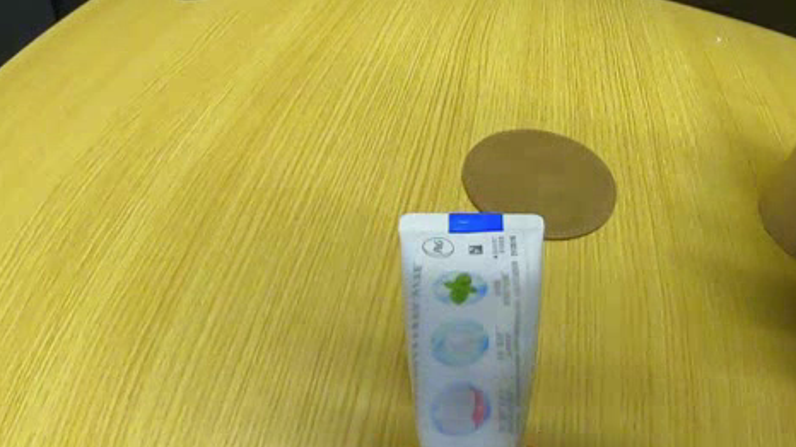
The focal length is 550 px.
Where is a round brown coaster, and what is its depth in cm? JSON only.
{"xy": [532, 171], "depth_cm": 32.4}
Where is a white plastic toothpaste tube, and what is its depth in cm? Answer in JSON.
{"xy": [472, 256], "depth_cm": 13.2}
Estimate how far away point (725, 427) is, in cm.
22.9
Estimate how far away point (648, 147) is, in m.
0.36
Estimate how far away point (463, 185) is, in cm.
31.1
